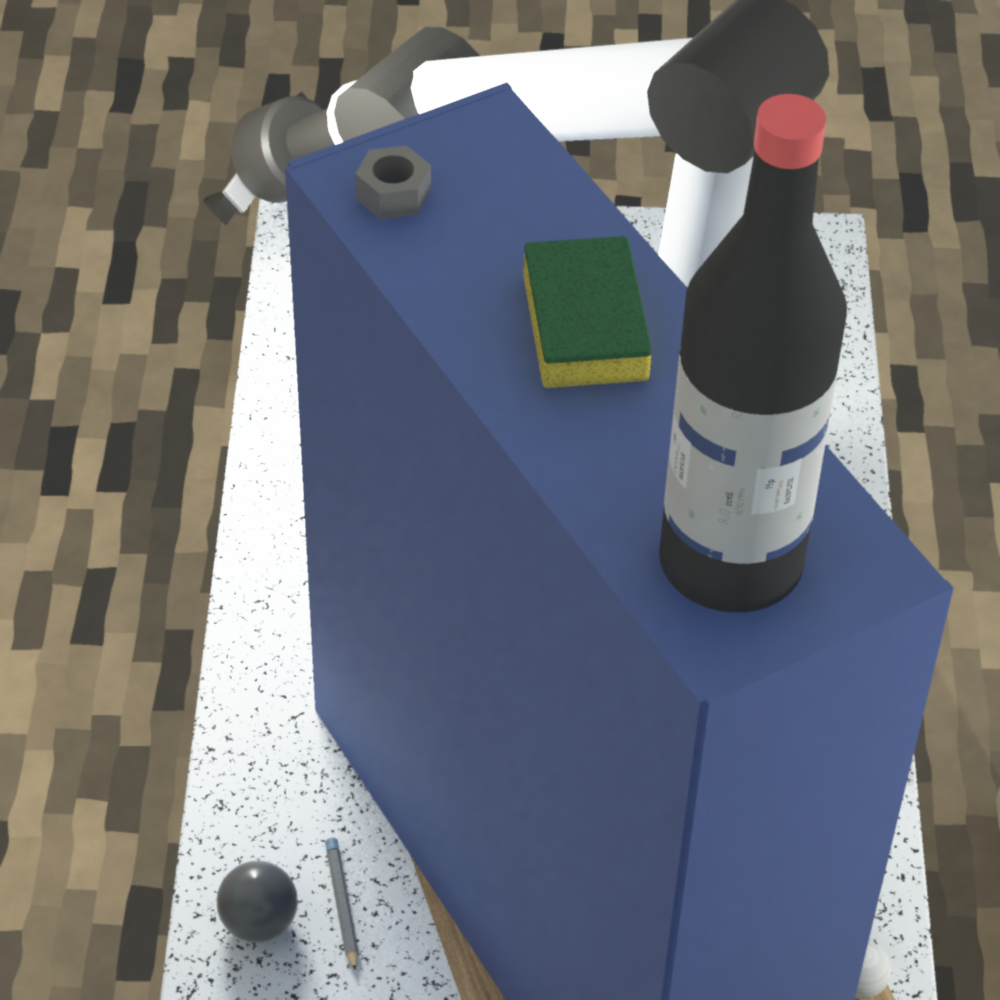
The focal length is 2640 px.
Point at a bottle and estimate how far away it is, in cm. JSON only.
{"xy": [755, 382], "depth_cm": 122.4}
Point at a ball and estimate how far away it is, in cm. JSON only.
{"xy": [257, 901], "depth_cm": 181.0}
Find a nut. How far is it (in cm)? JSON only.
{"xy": [389, 170], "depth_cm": 155.4}
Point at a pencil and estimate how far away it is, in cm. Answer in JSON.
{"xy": [342, 900], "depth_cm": 186.2}
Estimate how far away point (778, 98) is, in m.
1.158
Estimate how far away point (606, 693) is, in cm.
142.6
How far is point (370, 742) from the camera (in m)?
1.878
